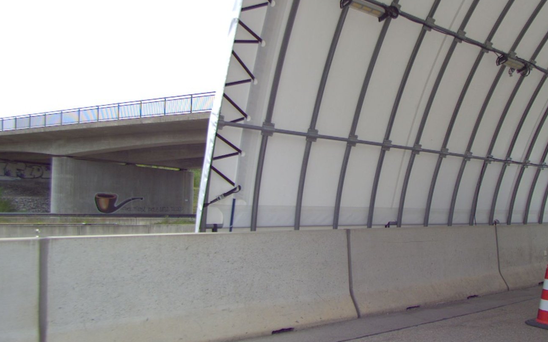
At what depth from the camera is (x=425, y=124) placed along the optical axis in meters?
6.80

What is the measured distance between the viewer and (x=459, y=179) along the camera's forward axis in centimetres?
765

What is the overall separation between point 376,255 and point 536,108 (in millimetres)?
5174

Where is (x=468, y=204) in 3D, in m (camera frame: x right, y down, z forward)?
(3.94, 0.65, 8.07)

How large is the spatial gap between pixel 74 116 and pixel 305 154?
34.7 meters

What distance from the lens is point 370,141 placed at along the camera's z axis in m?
6.43

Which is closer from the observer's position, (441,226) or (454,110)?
(441,226)

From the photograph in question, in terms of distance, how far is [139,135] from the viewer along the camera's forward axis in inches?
1353

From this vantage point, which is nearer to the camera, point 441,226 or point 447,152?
point 441,226

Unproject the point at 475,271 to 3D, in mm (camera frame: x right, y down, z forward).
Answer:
(3472, 1656, 6781)

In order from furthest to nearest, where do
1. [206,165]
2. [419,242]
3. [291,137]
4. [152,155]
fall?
[152,155], [419,242], [291,137], [206,165]

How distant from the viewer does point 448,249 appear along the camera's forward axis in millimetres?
6549

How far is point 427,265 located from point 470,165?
8.45ft

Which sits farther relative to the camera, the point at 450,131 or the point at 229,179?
the point at 450,131

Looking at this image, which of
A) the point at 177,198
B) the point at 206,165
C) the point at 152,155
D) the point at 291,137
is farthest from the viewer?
the point at 177,198

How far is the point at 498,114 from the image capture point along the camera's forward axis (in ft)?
25.1

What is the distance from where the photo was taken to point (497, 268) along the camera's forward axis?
7.10 m

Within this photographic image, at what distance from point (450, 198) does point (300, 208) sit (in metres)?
3.49

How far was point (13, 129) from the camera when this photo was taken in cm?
4134

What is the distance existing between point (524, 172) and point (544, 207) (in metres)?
1.46

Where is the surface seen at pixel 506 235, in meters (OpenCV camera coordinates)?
(4.41, 1.16, 7.42)

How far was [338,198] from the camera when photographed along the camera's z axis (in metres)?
6.29

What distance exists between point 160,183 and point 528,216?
39.5m
